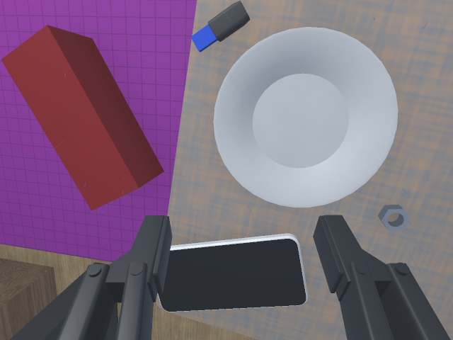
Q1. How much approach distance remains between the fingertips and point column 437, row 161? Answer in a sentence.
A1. Projected onto the approach axis, the distance from the fingertips to point column 437, row 161 comes to 96 millimetres.

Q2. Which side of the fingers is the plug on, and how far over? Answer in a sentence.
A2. Compared with the fingertips, the plug sits off to the side by 10 millimetres to the left.

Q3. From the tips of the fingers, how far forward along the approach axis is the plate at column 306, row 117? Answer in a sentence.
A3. Counting only the direction the gripper points, the plate is ahead of the jaw tips by 125 millimetres.

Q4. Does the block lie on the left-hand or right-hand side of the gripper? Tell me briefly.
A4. Measured against the claw, the block lies left.

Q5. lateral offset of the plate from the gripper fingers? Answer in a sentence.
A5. I need to move sideways to line up with the plate, and the move is 60 millimetres to the right.

